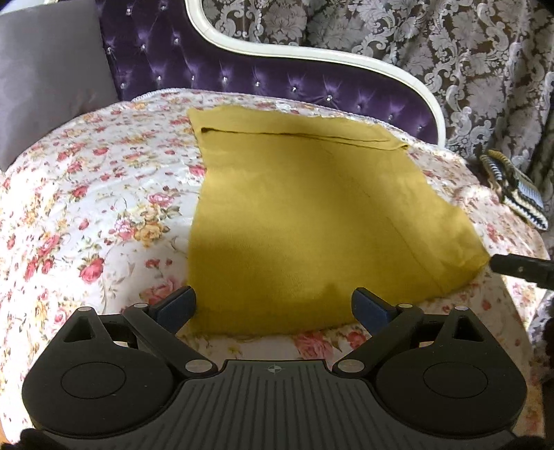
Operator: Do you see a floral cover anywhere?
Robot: yes
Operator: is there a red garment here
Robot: no
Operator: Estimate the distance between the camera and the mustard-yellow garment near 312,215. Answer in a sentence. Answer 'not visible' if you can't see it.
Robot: That's 0.251 metres.
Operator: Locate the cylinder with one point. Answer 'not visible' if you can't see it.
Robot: not visible
